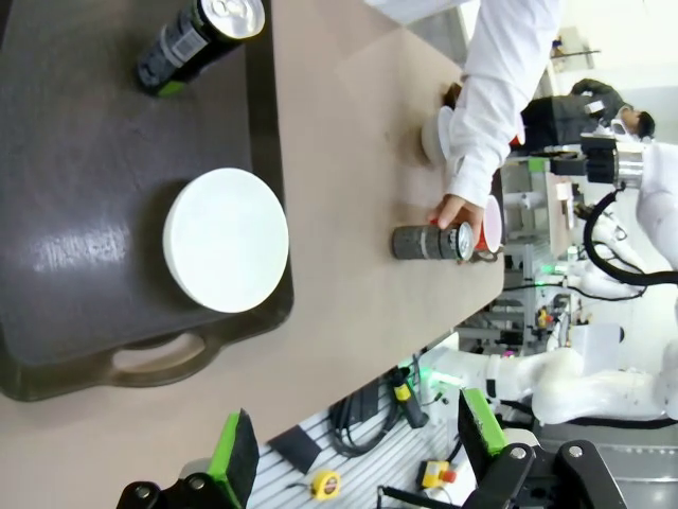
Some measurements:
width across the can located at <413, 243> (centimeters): 4.8
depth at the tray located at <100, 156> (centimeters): 25.0
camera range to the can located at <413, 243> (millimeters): 540
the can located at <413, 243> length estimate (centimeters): 12.0
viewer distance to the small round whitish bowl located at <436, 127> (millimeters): 606
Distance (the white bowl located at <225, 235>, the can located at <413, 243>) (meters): 0.318
